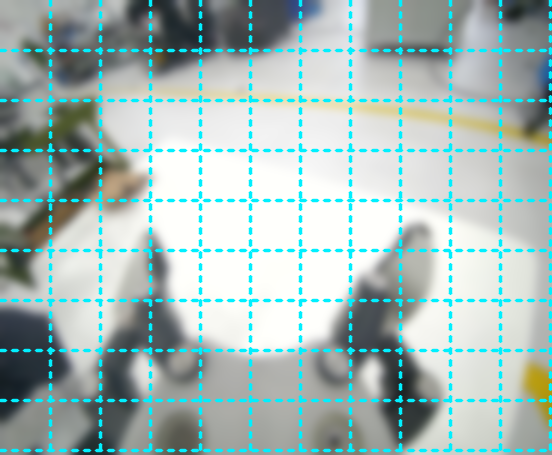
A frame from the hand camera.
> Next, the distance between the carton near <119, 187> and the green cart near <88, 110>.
They're about 0.45 metres apart.
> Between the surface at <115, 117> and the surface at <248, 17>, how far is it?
~2.00 metres
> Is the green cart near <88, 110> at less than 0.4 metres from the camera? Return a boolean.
false
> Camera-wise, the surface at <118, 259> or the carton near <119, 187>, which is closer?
Closer: the surface at <118, 259>
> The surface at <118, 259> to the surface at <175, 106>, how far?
2.34 metres or so.
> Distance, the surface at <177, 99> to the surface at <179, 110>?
Estimated: 0.32 metres.
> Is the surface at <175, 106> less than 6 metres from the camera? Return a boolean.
true
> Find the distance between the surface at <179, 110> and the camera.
2.20 metres, roughly.
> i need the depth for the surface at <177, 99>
Roughly 2.39 metres.
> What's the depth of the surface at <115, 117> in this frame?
2.45 metres, roughly.
